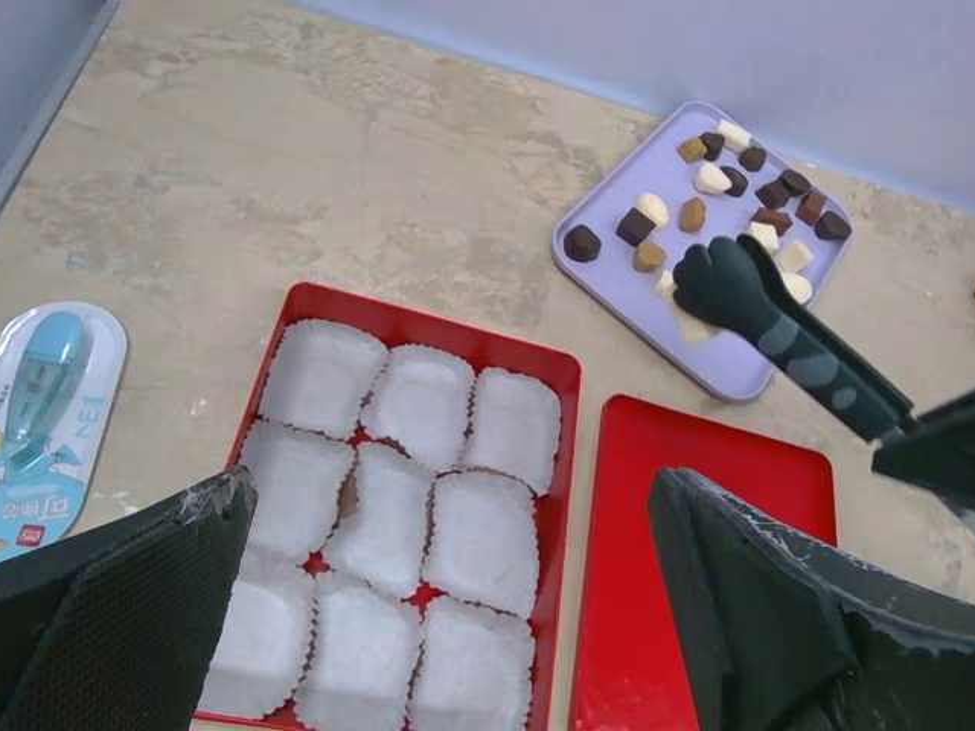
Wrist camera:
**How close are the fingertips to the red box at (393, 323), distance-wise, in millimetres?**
roughly 308mm

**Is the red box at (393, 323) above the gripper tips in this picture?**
yes

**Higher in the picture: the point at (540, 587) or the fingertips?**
the fingertips

